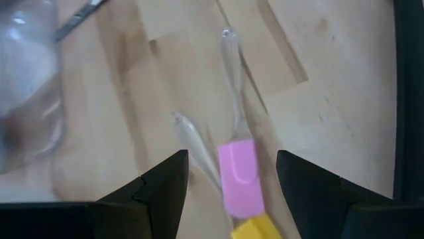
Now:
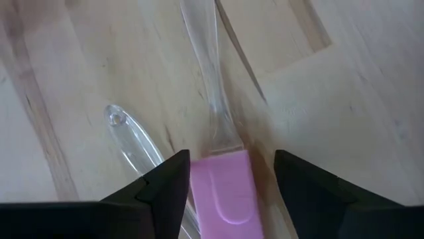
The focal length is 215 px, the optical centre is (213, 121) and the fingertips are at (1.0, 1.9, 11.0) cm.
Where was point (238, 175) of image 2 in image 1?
[247, 153]
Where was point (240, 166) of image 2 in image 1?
[248, 149]
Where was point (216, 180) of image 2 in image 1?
[234, 156]
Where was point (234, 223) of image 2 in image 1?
[244, 182]
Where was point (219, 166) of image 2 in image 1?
[236, 148]
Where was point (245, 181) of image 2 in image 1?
[251, 157]
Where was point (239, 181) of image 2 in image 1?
[248, 157]
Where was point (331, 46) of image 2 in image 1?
[308, 80]
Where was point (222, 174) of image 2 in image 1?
[238, 152]
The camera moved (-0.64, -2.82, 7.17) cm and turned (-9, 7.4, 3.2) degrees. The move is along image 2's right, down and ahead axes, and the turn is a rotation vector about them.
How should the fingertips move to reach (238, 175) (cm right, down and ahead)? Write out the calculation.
Match in image 1: (247, 153)
Lens distortion: small
Corrected for the turn = (247, 153) rotated by (9, -7.4, -3.2) degrees = (219, 118)
Disparity in y = 118 − 175 = -57 px
Pixels from centre = 118 − 121 = -3 px
Depth = (focal length × move down − pixels from centre × move ahead) / disparity = (215 × (-2.82) − (-3) × 7.17) / (-57) = (-606.3 − (-21.51)) / (-57) = -584.79 / (-57) = 10.3 cm
Right of the camera = (x − centre x) × depth / focal length = (238 − 213) × 10.3 / 215 = 1.2 cm
Down from the camera = (y − centre y) × depth / focal length = (175 − 121) × 10.3 / 215 = 2.6 cm
Offset = (right, down, depth) − fingertips = (1.2, 2.6, 10.3) − (1.0, 1.9, 11.0) = (0.2, 0.7, -0.7) cm
Would the fingertips close on that exact spot? yes
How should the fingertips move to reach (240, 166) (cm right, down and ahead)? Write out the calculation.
Match in image 1: (248, 149)
Lens distortion: small
Corrected for the turn = (248, 149) rotated by (9, -7.4, -3.2) degrees = (220, 114)
Disparity in y = 114 − 166 = -52 px
Pixels from centre = 114 − 121 = -7 px
Depth = (focal length × move down − pixels from centre × move ahead) / disparity = (215 × (-2.82) − (-7) × 7.17) / (-52) = (-606.3 − (-50.19)) / (-52) = -556.11 / (-52) = 10.7 cm
Right of the camera = (x − centre x) × depth / focal length = (240 − 213) × 10.7 / 215 = 1.3 cm
Down from the camera = (y − centre y) × depth / focal length = (166 − 121) × 10.7 / 215 = 2.2 cm
Offset = (right, down, depth) − fingertips = (1.3, 2.2, 10.7) − (1.0, 1.9, 11.0) = (0.3, 0.3, -0.3) cm
Would the fingertips close on that exact spot? yes
